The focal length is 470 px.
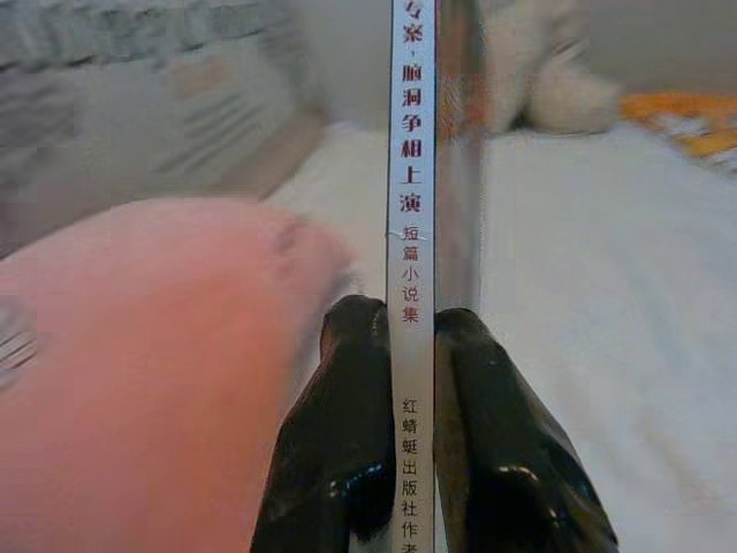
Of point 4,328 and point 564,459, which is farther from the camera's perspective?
point 4,328

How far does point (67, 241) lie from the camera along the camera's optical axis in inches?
13.76

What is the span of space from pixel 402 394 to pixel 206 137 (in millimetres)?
727

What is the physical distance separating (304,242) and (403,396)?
36.5cm

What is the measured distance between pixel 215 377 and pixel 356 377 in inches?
8.88

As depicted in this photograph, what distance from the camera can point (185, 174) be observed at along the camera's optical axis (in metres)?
0.651

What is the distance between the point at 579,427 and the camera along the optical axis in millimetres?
338

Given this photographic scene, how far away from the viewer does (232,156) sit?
78.9 centimetres

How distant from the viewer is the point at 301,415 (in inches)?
2.62

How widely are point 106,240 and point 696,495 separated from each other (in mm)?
439

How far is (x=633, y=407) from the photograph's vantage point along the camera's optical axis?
352 mm

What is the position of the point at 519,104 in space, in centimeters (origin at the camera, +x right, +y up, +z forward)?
(32.3, 38.4, 104.1)

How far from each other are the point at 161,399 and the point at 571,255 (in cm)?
47.6

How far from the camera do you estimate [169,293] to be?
0.310 m

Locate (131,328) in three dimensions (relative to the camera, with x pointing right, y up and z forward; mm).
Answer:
(-146, -31, 281)

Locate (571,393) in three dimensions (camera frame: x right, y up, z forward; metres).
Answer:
(0.154, -0.091, 0.367)

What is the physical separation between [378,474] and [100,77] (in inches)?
23.69

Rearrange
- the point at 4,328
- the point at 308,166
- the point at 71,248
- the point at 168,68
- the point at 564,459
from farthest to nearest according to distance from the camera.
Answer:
the point at 308,166, the point at 168,68, the point at 71,248, the point at 4,328, the point at 564,459

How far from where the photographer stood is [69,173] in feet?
1.519

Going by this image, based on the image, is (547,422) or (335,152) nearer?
(547,422)

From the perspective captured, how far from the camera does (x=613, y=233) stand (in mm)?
604

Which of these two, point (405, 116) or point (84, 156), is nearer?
point (405, 116)

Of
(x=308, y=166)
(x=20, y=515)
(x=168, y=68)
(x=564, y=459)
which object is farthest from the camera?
(x=308, y=166)
